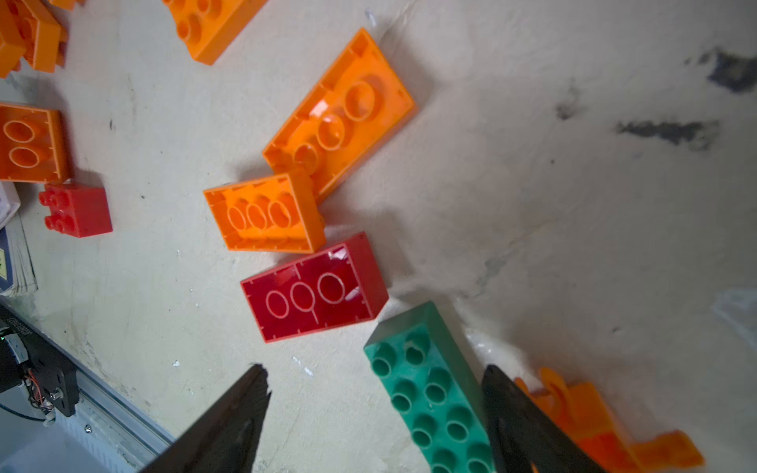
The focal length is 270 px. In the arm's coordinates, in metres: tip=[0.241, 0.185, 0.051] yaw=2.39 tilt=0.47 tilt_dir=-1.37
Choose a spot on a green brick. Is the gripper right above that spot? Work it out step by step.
Green brick: at (429, 393)
Where the gripper would land: (387, 355)
Gap right in the picture ≈ 0.019 m
Gap up in the picture ≈ -0.011 m
Picture right, in the arm's axes = (cos(yaw), sin(yaw)) = (cos(2.39), sin(2.39)) = (-0.731, 0.683)
Picture up, in the arm's axes = (-sin(yaw), cos(yaw)) = (-0.683, -0.731)
Move = gap right · picture right + gap up · picture up = 0.019 · (-0.731, 0.683) + (-0.011) · (-0.683, -0.731) = (-0.006, 0.021) m
New position = tip + move = (0.241, 0.185) + (-0.006, 0.021) = (0.235, 0.206) m
Distance to move = √((-0.006)² + 0.021²) = 0.022 m
Lined up (within 0.02 m)? 0.022 ≥ 0.02, so no
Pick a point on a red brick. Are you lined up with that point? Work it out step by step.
Red brick: at (314, 288)
Where the gripper would land: (387, 355)
Gap right in the picture ≈ -0.035 m
Gap up in the picture ≈ 0.022 m
Picture right, in the arm's axes = (cos(yaw), sin(yaw)) = (cos(2.39), sin(2.39)) = (-0.731, 0.683)
Picture up, in the arm's axes = (-sin(yaw), cos(yaw)) = (-0.683, -0.731)
Move = gap right · picture right + gap up · picture up = -0.035 · (-0.731, 0.683) + 0.022 · (-0.683, -0.731) = (0.011, -0.040) m
New position = tip + move = (0.241, 0.185) + (0.011, -0.040) = (0.252, 0.145) m
Distance to move = √(0.011² + (-0.040)²) = 0.041 m
Lined up (within 0.02 m)? 0.041 ≥ 0.02, so no
